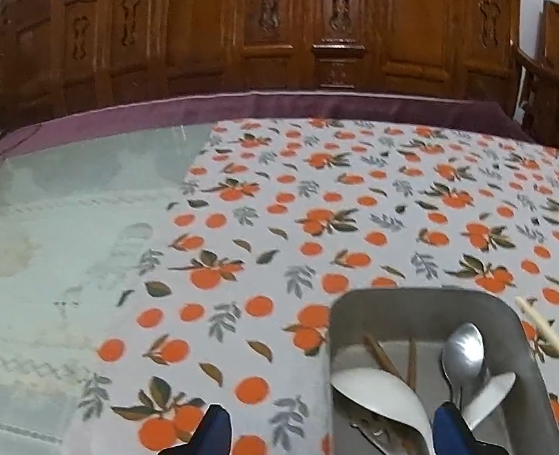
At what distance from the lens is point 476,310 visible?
22.7 centimetres

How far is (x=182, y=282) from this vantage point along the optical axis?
324 mm

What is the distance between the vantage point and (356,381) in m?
0.19

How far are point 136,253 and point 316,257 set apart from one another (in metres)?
0.18

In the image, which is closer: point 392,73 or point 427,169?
point 427,169

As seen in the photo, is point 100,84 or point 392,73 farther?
point 100,84

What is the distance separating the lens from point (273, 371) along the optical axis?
0.807 feet

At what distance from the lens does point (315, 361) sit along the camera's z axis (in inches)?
9.88

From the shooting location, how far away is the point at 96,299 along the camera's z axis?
31.9 centimetres

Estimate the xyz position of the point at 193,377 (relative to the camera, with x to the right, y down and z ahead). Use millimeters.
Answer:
(-61, 100, 246)

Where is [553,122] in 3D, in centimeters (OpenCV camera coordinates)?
(69.8, -32.5, 81.9)

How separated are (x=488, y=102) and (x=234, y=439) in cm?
126.3

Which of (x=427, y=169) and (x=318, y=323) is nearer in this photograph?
(x=318, y=323)

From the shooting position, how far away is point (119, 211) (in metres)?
0.44

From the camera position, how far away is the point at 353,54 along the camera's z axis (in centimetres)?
114.4

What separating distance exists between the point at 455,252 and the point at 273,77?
101.8 centimetres

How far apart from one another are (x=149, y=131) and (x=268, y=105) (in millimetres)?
489

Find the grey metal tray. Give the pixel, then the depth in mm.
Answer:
[534, 381], 171 mm

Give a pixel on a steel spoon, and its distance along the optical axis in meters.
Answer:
(463, 353), 0.219 meters
